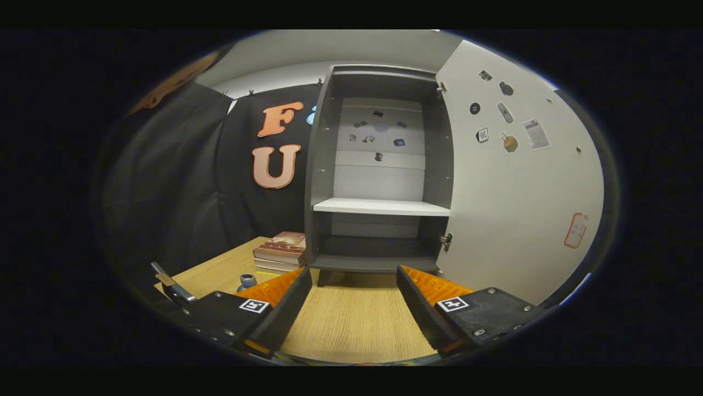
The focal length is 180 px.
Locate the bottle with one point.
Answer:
[247,281]

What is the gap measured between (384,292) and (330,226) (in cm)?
43.1

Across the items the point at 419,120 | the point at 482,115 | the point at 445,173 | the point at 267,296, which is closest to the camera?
the point at 267,296

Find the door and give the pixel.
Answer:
(516, 209)

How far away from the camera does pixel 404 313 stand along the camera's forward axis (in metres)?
0.35

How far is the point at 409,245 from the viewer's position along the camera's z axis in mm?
696

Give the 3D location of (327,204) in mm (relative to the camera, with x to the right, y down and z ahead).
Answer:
(-75, 8, 505)

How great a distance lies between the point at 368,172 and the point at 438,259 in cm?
50.5

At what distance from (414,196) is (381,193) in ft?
0.51

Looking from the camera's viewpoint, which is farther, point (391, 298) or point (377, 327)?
point (391, 298)

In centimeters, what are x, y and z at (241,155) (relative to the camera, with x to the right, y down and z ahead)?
(-70.4, -33.8, 90.0)

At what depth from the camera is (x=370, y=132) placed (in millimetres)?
757

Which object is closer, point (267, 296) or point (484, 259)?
point (267, 296)

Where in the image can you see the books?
(280, 250)

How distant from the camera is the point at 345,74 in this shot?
0.50m

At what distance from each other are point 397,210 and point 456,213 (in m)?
0.16

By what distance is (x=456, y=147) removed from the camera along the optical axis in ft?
1.28

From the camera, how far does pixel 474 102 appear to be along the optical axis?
25.9 cm

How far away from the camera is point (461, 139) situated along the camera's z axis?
358 mm

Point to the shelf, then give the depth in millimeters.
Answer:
(381, 207), 505 millimeters

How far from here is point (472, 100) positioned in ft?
0.88

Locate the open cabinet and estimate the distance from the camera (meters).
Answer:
(379,258), 0.560 meters
